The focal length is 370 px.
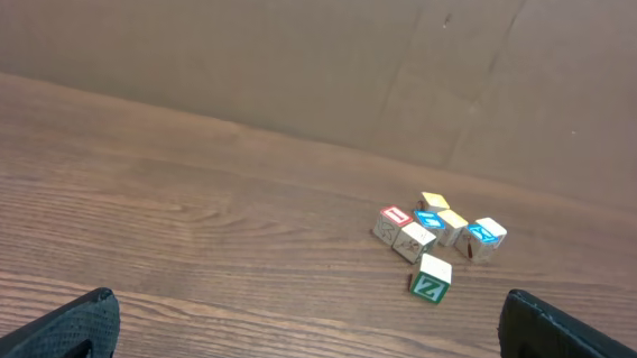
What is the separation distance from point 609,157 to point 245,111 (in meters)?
0.656

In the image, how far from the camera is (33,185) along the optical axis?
346 millimetres

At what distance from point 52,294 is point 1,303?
0.029m

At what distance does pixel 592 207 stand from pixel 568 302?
372mm

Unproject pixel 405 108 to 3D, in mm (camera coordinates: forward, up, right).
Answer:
(613, 118, 144)

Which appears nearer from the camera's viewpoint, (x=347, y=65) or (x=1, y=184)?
(x=1, y=184)

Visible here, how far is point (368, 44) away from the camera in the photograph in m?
0.561

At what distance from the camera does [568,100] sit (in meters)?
0.619

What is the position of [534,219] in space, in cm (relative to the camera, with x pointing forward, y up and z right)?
(58.6, -6.4, 34.1)

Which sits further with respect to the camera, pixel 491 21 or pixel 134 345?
pixel 491 21

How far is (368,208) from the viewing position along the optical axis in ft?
1.580

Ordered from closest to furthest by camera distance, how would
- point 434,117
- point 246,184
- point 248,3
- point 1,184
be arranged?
point 1,184
point 246,184
point 248,3
point 434,117

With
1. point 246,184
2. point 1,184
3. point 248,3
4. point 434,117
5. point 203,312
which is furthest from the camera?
point 434,117

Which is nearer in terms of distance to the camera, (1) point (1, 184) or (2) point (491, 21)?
(1) point (1, 184)

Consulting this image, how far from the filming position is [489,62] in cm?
58.3

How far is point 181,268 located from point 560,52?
0.629 meters

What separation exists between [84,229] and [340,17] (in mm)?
436

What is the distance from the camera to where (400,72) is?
0.584m

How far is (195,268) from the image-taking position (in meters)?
0.314

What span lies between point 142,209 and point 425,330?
29.4 cm

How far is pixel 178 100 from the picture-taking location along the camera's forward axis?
1.943 ft

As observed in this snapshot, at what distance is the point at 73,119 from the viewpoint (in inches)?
18.60

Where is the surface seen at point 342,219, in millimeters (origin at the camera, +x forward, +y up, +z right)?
(442, -49, 29)
